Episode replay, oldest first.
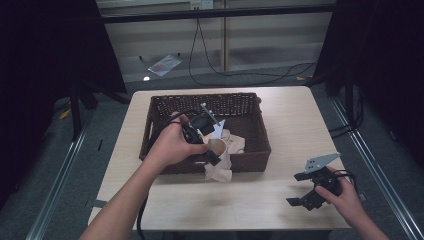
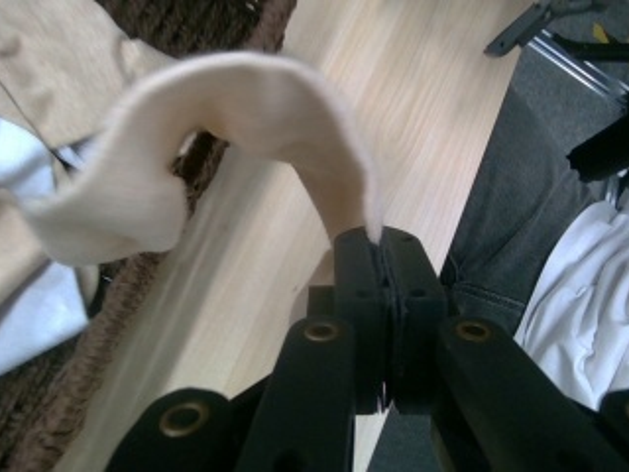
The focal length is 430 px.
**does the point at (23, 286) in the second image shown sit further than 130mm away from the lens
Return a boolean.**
True

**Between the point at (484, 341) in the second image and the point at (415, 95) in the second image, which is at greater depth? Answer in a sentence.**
The point at (415, 95) in the second image is more distant.

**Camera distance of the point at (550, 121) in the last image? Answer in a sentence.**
The point at (550, 121) in the last image sits about 1150mm away.

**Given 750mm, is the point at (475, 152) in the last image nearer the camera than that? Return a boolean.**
True

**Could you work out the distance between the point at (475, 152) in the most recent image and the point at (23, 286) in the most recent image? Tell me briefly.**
Straight line: 302mm.

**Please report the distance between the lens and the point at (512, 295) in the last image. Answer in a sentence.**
That's 391mm.

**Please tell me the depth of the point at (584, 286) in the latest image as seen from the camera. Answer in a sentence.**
I'd say 364mm.

